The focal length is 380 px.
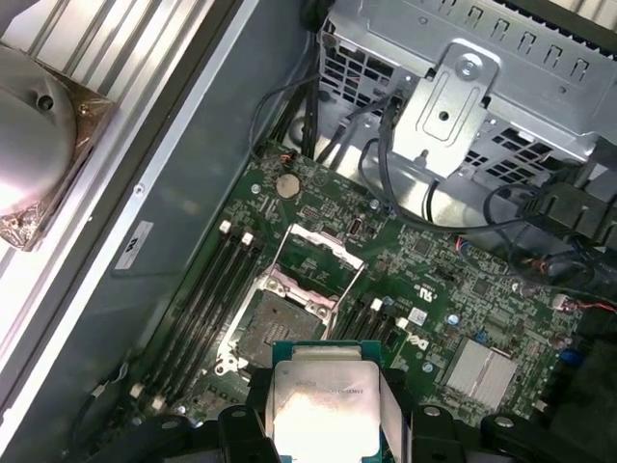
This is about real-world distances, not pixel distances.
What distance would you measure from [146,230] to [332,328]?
0.17 m

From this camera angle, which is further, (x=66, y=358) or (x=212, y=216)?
(x=212, y=216)

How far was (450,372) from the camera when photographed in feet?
0.99

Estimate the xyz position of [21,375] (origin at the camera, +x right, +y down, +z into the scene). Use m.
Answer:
(-0.127, 0.063, 0.169)

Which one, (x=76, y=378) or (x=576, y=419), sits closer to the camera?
(x=76, y=378)

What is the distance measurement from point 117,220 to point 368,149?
22.2cm

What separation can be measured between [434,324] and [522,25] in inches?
8.78

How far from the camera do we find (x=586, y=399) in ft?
0.87

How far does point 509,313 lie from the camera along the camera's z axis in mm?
313

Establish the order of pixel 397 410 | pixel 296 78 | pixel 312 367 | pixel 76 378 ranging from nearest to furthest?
1. pixel 397 410
2. pixel 312 367
3. pixel 76 378
4. pixel 296 78

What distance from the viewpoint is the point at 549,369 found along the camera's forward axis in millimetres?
309

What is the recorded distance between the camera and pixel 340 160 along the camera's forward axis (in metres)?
0.34

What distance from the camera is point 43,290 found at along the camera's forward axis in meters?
0.34

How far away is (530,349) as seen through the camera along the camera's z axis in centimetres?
31.1

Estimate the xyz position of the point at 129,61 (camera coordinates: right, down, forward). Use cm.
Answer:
(-16.8, -16.6, 36.1)

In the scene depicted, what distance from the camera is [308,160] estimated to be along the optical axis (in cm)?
32.5

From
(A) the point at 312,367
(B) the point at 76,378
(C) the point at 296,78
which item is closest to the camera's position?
(A) the point at 312,367

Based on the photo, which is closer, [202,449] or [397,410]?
[202,449]

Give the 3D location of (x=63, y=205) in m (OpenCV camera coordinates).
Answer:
(-0.224, -0.028, 0.350)

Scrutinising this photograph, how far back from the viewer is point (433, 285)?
316 mm

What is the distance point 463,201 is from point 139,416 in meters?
0.33

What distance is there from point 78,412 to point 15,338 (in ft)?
0.45

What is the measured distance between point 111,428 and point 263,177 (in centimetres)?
24.3
